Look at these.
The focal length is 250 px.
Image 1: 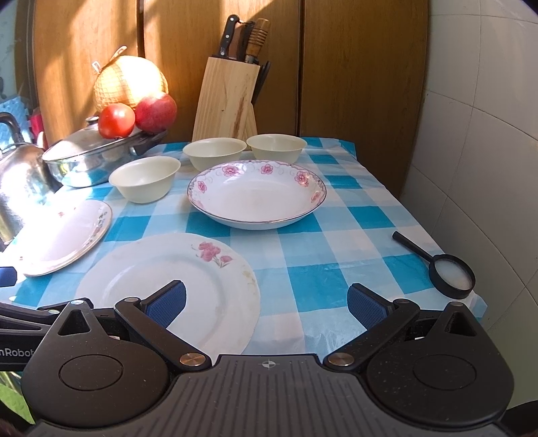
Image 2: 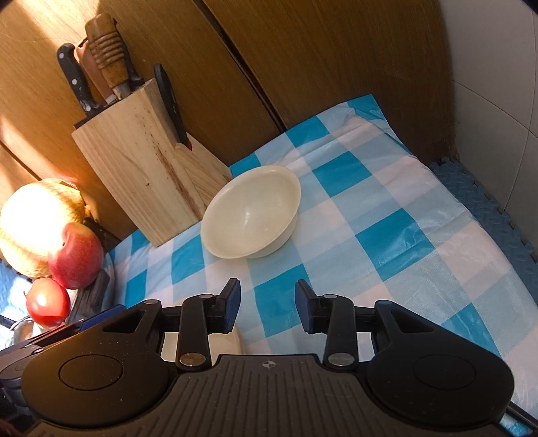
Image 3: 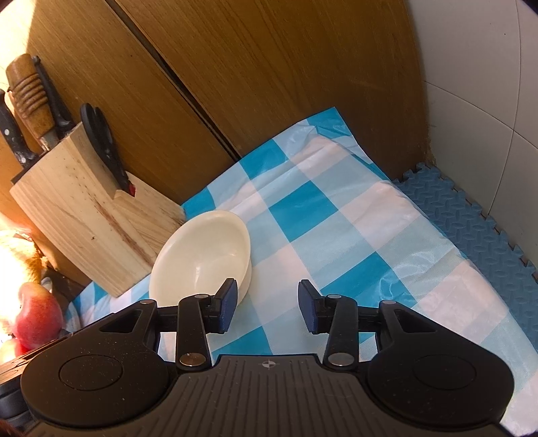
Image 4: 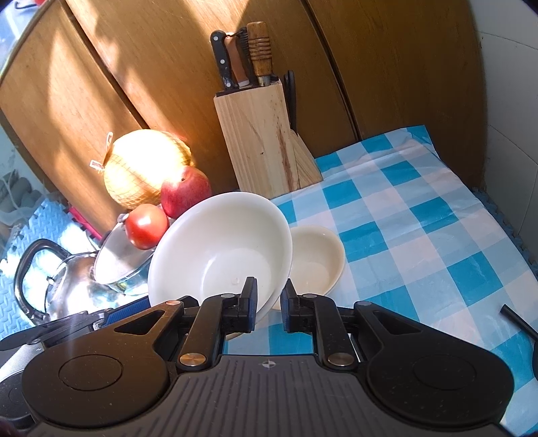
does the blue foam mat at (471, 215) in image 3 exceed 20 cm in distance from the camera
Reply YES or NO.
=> YES
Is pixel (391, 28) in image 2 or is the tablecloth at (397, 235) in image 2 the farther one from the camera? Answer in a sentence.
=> Pixel (391, 28) in image 2 is the farther one.
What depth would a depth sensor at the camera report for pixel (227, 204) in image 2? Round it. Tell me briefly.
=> Close to 29 cm.
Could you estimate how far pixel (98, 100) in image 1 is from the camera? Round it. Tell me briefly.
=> 37 cm.
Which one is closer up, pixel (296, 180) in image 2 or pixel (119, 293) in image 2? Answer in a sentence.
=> Pixel (296, 180) in image 2 is nearer.
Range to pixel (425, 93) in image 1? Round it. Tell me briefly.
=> Depth: 55 cm.
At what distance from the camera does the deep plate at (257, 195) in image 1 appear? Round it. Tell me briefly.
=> Close to 36 cm.
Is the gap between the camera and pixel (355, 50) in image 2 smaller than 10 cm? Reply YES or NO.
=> NO
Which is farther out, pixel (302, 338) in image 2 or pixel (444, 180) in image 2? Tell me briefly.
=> Probably pixel (444, 180) in image 2.
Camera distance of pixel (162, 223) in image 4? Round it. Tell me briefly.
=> Looks like 35 cm.
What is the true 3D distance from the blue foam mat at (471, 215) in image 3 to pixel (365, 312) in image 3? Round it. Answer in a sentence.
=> I get 51 cm.
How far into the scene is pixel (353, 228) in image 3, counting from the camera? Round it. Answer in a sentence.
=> The camera is 21 cm from pixel (353, 228) in image 3.
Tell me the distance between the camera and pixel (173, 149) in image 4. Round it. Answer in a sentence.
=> That's 40 cm.
